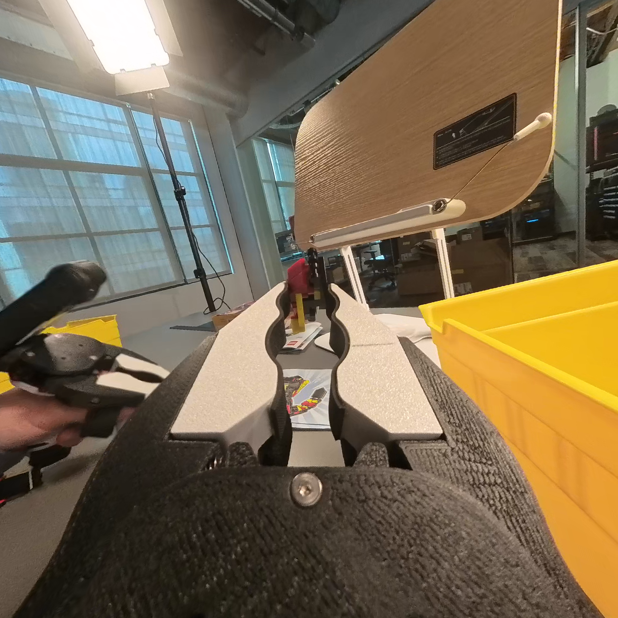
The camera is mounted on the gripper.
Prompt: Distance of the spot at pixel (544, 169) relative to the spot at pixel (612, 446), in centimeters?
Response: 23.1 cm

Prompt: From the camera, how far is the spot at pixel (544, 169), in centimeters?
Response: 20.8 cm

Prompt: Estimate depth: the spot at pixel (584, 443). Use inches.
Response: 3.0 in

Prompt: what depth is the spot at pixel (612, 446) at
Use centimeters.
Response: 6.7 cm

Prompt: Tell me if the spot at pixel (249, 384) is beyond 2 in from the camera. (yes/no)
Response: Yes

